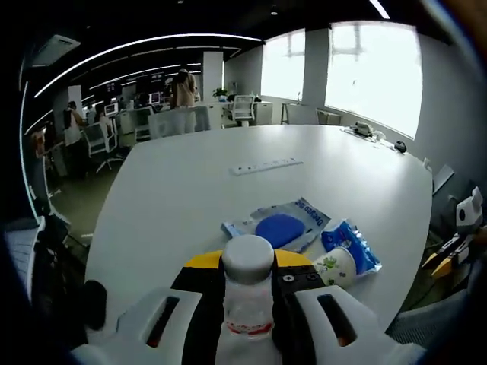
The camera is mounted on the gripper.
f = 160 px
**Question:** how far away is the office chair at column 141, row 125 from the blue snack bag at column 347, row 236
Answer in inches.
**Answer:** about 110.2 inches

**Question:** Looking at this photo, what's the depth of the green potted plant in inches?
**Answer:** about 128.5 inches

